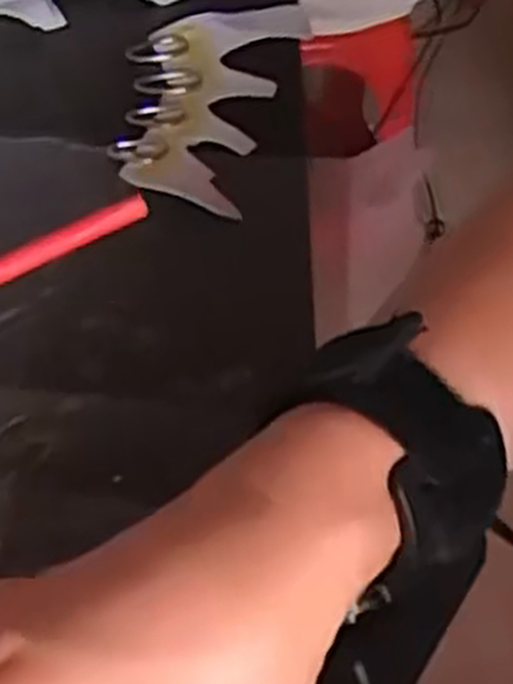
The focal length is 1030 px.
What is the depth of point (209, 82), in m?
0.508
